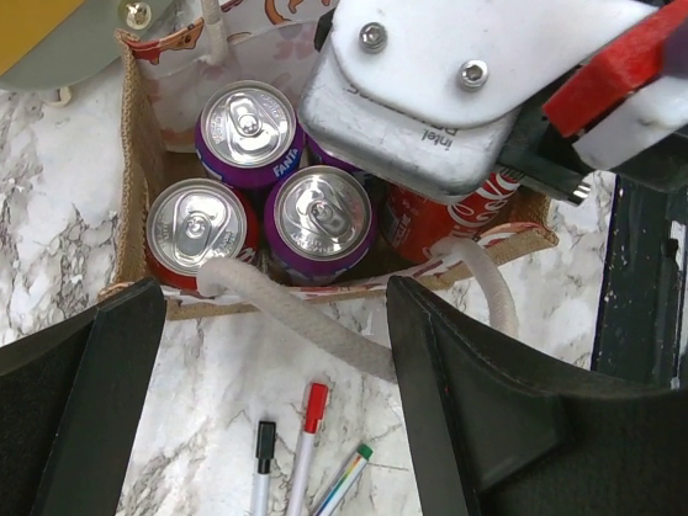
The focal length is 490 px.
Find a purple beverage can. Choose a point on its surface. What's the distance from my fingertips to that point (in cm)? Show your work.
Where the fingertips would meet: at (274, 288), depth ≈ 14.9 cm
Purple beverage can: at (319, 221), depth ≈ 26.5 cm
Forward = object depth - fingertip depth = 26.5 - 14.9 = 11.6 cm
Right of the fingertips ≈ 1.9 cm
Down from the fingertips ≈ -2.2 cm
Straight-line distance = sqrt(forward^2 + right^2 + down^2) = sqrt(11.6^2 + 1.9^2 + (-2.2)^2) = 12.0 cm
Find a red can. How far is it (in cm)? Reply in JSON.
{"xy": [414, 222], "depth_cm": 26.1}
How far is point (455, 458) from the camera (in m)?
0.09
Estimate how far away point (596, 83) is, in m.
0.07
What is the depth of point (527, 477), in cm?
6.1
